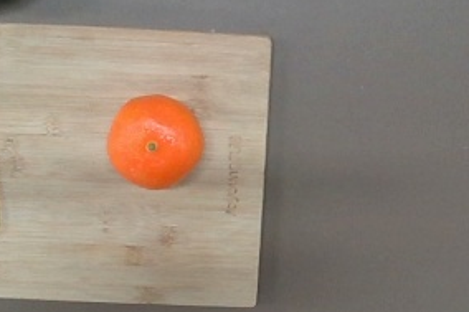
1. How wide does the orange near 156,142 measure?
around 2.8 inches
